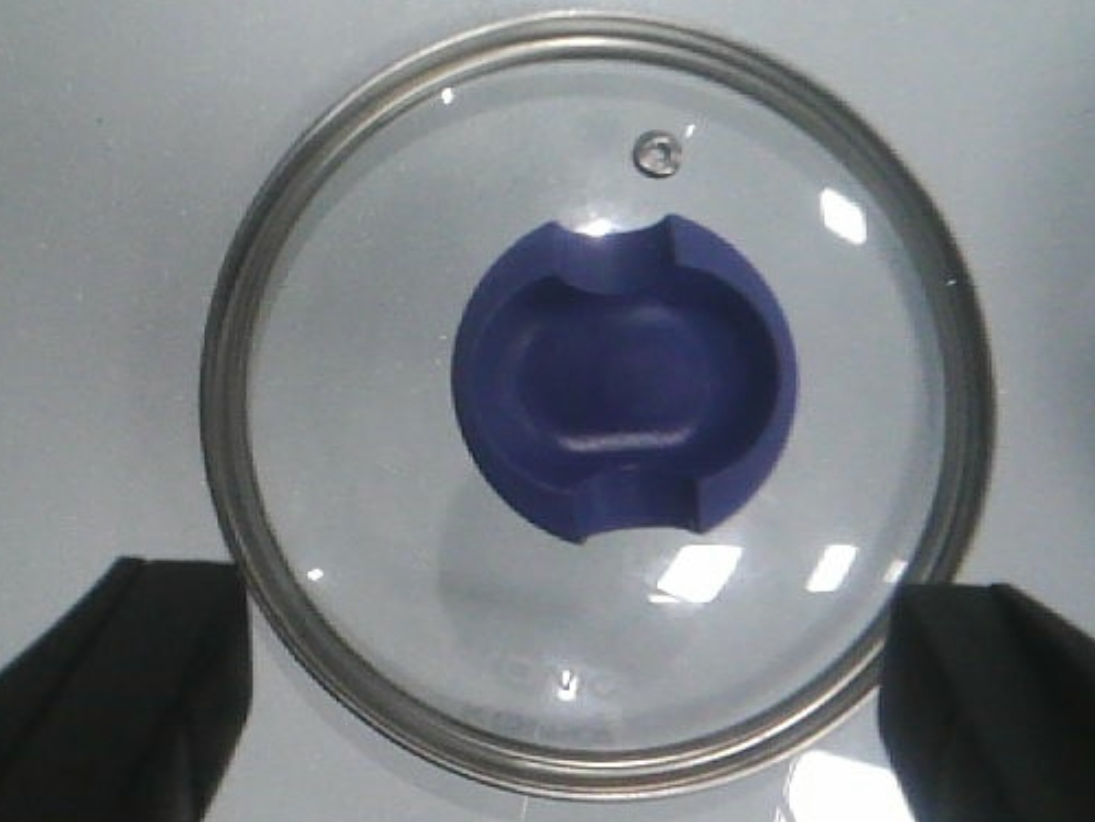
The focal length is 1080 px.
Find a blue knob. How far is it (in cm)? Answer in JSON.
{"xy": [625, 383], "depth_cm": 20.2}
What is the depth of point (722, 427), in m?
0.203
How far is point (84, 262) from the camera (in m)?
0.245
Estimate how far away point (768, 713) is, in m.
0.245
